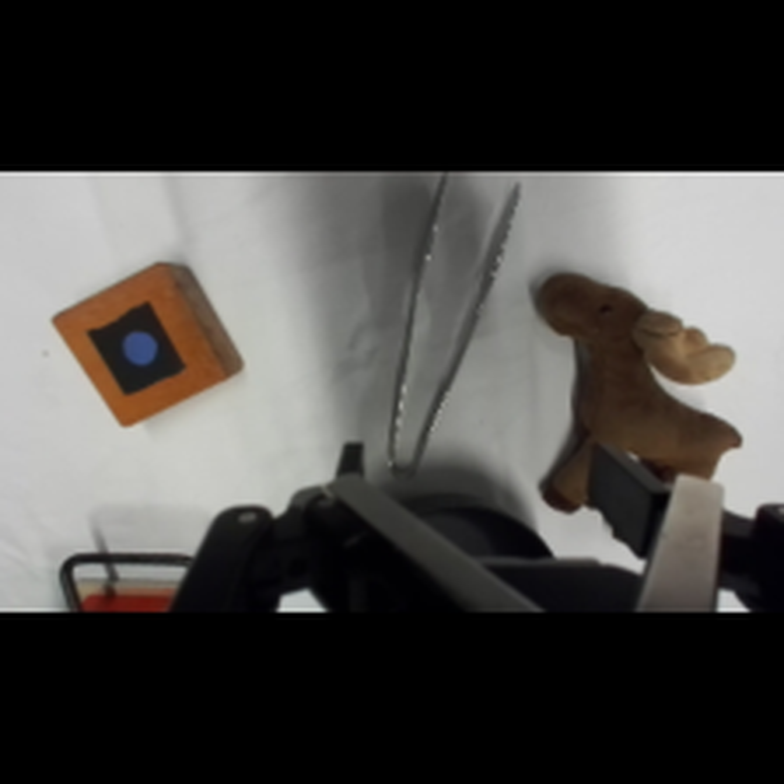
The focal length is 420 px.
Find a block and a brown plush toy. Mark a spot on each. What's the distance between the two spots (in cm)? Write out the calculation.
Block: pixel (152, 341), depth ≈ 29.7 cm
Brown plush toy: pixel (621, 404), depth ≈ 31.4 cm
Difference in the image plane ≈ 34.1 cm
Depth difference = 31.4 − 29.7 = 1.7 cm
Distance = √(difference in the image plane² + depth difference²) = √(34.1² + 1.7²) = 34.1 cm
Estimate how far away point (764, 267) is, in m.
0.345
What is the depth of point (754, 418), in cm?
37.3
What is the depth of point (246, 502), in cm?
36.8
